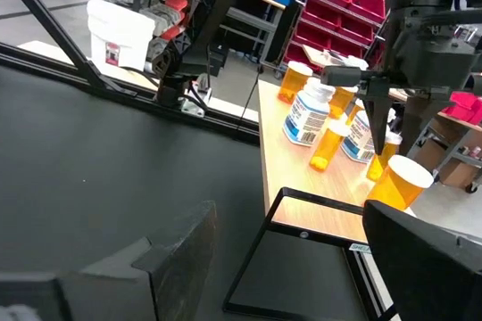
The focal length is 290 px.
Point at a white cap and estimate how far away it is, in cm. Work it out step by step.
Position in the image: (407, 168)
Endpoints: (390, 158), (430, 184)
Size in the image = sqrt((430 - 390)^2 + (184 - 158)^2) = 48 px
Real size: about 4.6 cm
Depth = focal length * real size / size in the image = 290 * 4.6 / 48 = 27.8 cm
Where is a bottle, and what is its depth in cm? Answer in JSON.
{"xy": [304, 121], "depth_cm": 38.0}
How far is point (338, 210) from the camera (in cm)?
30.6
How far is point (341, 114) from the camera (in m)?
0.540
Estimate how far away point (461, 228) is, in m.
2.523
